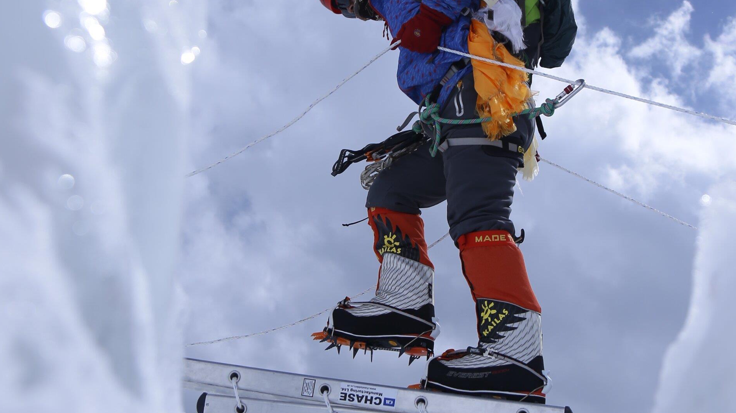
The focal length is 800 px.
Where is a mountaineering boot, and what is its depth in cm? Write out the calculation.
Location: (495, 325)
Endpoints: (492, 393), (498, 231)
Size in the image = √((498 − 492)² + (393 − 231)²) = 162 px
Real size ≈ 51.2 cm
Depth = focal length × real size / size in the image = 800 × 51.2 / 162 = 252.8 cm
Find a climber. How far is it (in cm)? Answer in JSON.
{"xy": [463, 161], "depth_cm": 271.3}
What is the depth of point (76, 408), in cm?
81.1
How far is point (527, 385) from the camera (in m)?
2.518
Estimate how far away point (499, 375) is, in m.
2.510
